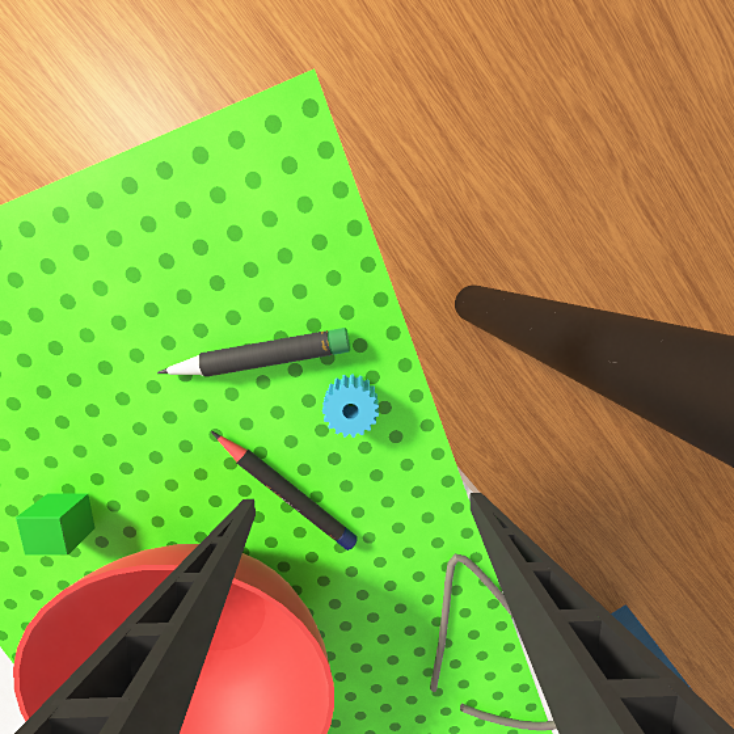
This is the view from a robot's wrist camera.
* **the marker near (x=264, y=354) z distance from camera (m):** 0.22
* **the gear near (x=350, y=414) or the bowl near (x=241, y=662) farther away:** bowl
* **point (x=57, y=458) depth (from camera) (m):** 0.25
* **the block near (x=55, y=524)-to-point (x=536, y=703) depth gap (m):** 0.07
